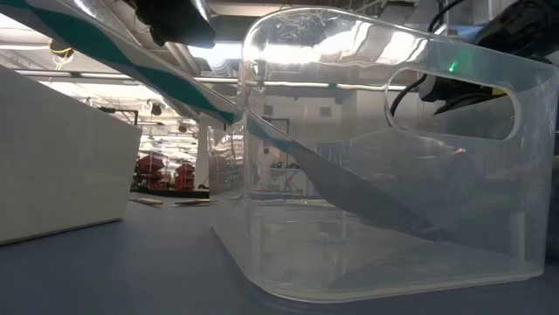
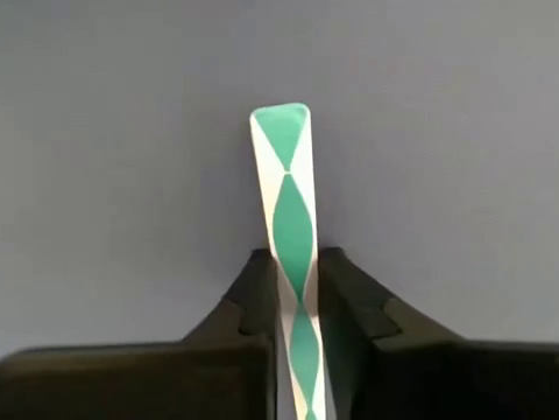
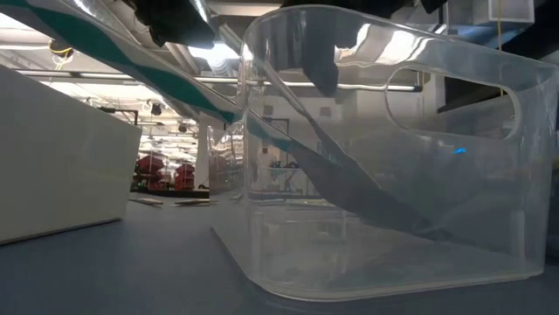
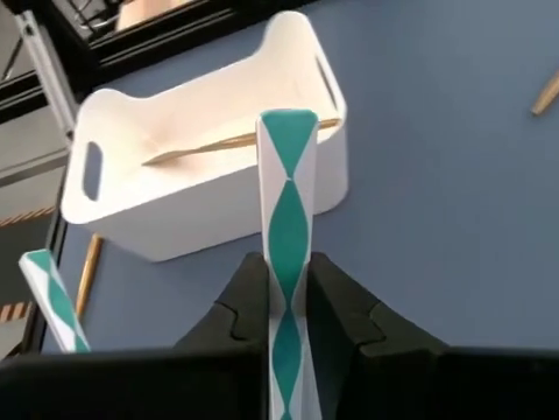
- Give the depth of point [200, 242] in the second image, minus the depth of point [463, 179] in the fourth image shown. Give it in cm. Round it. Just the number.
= -15
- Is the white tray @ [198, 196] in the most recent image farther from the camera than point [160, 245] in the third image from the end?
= Yes
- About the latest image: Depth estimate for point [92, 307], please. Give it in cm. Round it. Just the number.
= 31
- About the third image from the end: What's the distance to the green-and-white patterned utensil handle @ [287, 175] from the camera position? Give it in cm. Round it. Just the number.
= 10
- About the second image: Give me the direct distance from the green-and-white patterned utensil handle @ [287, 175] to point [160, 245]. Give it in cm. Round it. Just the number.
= 4
